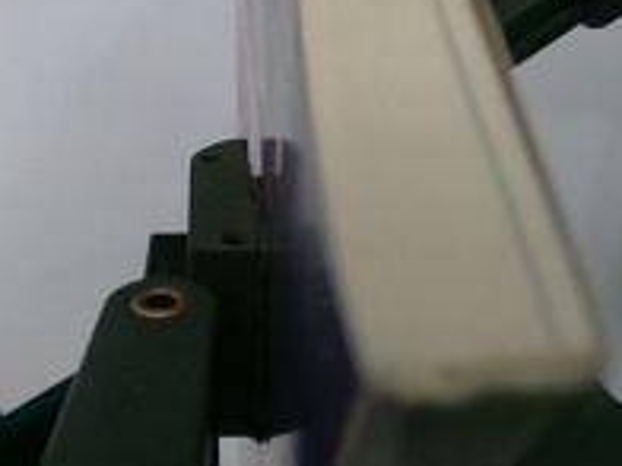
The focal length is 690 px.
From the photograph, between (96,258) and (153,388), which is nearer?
(153,388)

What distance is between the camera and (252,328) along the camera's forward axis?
8.8cm

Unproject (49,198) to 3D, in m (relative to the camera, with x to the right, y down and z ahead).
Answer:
(-0.139, -0.019, 0.352)

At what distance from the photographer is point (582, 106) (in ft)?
1.404

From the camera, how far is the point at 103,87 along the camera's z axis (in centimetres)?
40.4

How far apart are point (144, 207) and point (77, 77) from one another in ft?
0.368

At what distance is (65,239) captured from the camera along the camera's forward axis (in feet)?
1.110

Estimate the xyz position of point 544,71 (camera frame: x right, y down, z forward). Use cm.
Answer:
(14.4, -10.1, 44.3)

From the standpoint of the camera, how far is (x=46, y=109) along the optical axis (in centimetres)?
38.9

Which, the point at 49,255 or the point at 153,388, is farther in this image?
the point at 49,255

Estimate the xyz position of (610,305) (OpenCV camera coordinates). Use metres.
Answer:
(0.142, 0.034, 0.347)

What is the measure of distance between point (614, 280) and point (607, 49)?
182 millimetres

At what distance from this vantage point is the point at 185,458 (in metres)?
0.056

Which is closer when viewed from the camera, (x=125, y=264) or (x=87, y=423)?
(x=87, y=423)

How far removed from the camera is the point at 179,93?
407mm

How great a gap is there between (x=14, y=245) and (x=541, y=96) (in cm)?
31.6

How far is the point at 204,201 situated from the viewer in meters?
0.098

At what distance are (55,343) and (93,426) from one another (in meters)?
0.267

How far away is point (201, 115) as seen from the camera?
39.7 centimetres

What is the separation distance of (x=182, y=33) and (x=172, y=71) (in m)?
0.038
